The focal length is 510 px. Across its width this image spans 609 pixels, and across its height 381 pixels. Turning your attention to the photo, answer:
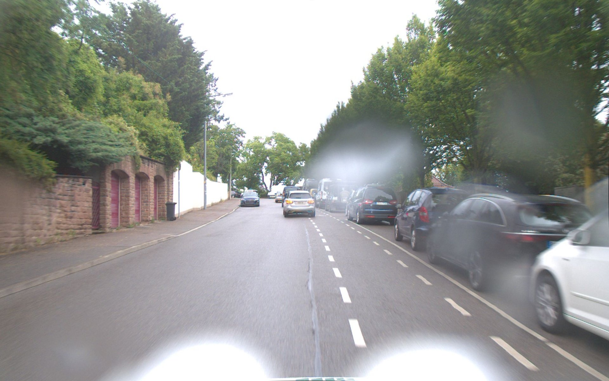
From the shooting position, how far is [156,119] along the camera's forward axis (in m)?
28.0

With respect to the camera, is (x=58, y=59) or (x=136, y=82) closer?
(x=58, y=59)

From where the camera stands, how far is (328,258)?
1133 centimetres

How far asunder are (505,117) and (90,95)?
56.1ft

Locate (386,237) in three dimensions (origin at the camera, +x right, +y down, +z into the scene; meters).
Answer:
(2.50, 1.55, 16.74)

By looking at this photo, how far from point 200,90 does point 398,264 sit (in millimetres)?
28053

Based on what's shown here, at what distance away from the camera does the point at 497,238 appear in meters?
7.45

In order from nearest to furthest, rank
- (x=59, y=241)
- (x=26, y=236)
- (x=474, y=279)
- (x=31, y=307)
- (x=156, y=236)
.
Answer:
(x=31, y=307), (x=474, y=279), (x=26, y=236), (x=59, y=241), (x=156, y=236)

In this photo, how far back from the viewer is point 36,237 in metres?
13.6

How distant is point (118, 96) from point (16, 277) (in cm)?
1869

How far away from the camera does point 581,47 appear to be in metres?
8.36

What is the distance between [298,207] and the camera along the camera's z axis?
28208mm

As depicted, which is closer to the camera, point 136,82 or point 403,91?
point 403,91

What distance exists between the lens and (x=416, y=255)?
12205mm

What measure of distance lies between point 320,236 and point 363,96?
8.65m

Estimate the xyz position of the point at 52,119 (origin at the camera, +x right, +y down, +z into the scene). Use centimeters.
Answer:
(-790, -200, 1574)

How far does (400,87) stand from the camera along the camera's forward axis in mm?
22682

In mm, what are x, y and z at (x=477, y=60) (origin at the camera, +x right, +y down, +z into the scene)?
(4188, -3015, 12745)

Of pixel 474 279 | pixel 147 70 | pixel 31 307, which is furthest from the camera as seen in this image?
pixel 147 70

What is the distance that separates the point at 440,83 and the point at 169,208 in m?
16.6

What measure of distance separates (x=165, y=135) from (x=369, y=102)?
10.8 m

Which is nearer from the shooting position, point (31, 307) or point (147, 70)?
point (31, 307)

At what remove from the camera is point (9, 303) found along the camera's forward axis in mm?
7234
